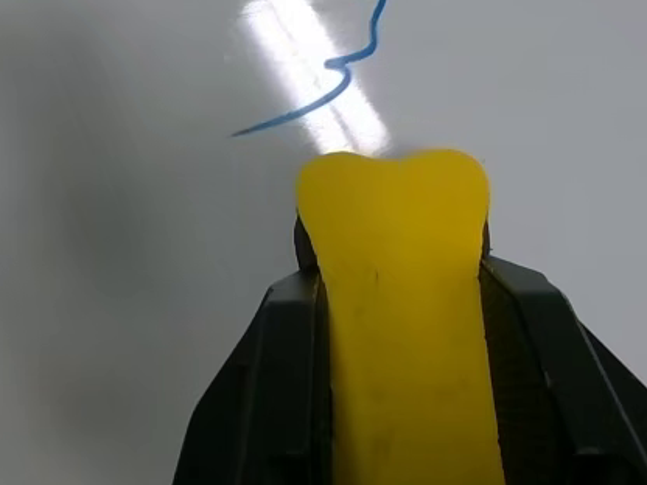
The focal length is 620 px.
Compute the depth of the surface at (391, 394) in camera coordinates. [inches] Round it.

Maybe 3 in.

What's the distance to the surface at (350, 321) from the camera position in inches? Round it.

Around 4 in.

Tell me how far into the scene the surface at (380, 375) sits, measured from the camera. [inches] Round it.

3 in or so.

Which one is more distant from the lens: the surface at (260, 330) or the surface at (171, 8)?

The surface at (171, 8) is more distant.

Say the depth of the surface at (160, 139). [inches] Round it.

About 5 in from the camera.

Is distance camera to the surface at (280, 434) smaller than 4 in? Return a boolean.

True

